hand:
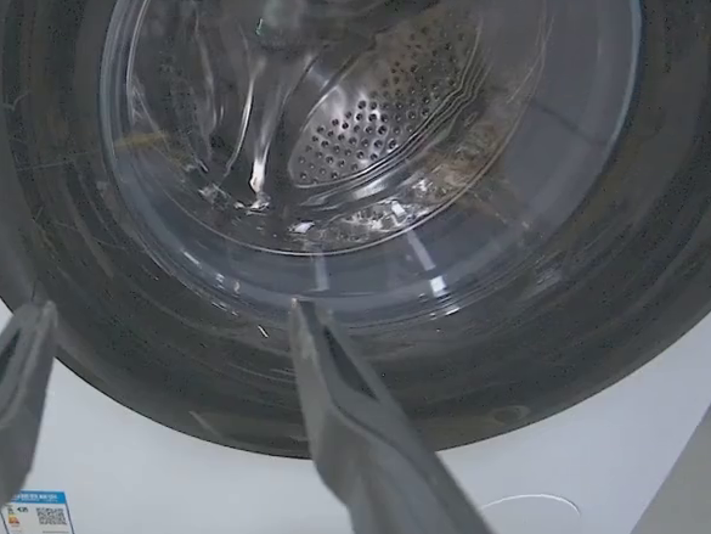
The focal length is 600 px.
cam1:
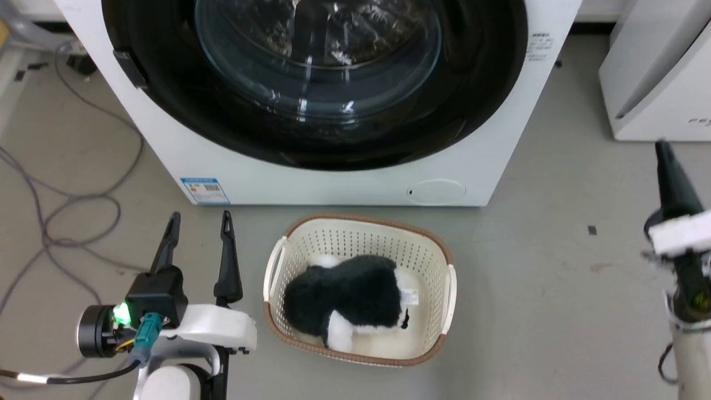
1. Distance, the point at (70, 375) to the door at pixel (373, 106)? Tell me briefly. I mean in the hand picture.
Just about 0.294 metres.
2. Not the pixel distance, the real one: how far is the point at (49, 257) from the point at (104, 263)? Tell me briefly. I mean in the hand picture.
Estimated: 0.037 metres.
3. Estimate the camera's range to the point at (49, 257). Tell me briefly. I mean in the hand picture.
Roughly 0.338 metres from the viewpoint.
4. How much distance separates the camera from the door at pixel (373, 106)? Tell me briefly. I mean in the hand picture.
Estimated at 0.415 metres.
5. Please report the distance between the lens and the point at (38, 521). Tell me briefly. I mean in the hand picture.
Approximately 0.498 metres.
